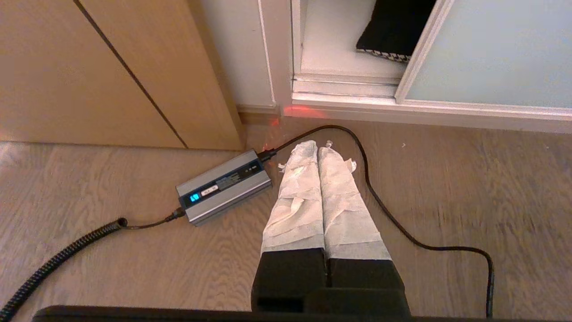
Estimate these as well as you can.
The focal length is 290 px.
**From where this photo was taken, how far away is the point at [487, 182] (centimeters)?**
about 77.1 cm

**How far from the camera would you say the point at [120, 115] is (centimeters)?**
about 68.6 cm

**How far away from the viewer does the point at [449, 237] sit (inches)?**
about 28.2 in

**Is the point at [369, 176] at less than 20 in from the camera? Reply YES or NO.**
NO

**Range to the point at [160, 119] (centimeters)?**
about 69.3 cm

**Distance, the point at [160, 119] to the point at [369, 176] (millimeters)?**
about 557 mm

